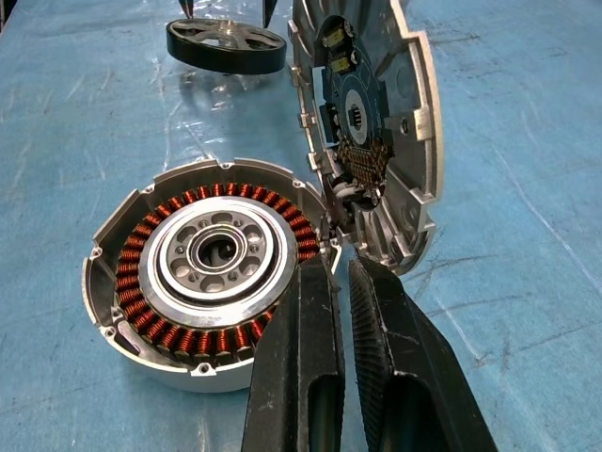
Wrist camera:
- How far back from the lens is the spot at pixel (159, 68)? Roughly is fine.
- ~29 cm
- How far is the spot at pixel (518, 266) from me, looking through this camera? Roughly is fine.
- ~17 cm
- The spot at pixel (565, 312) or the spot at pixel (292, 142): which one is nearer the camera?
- The spot at pixel (565, 312)
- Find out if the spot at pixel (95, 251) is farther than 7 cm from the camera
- Yes
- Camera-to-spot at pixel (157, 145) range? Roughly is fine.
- ~23 cm
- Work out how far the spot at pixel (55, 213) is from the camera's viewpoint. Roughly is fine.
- ~19 cm
